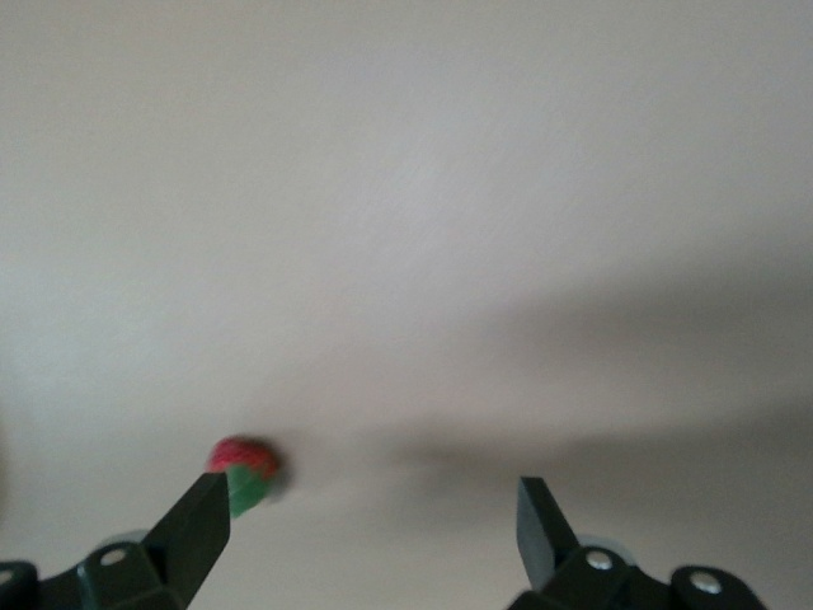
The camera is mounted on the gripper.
[request] From fingertips to the berry near (241, 465), what's the distance (inches)? No need to be exact.
[reply] 4
